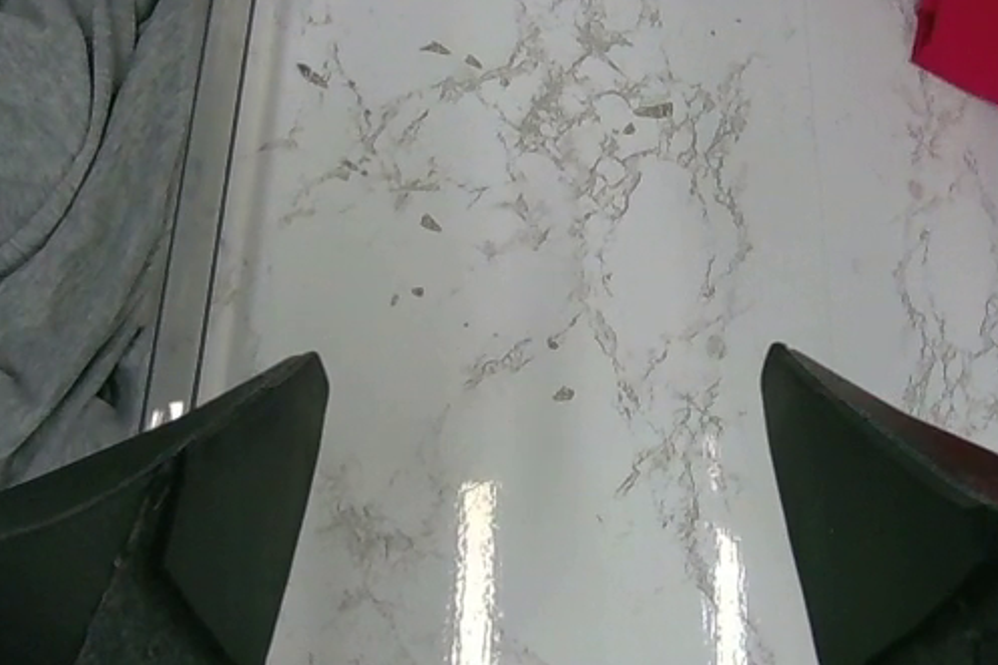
How far away along the pointing direction is the marble located at (593, 131) from the gripper fingertips? Roughly is fine. 25cm
is the marble located at (593, 131) on the gripper's right side
Answer yes or no. Yes
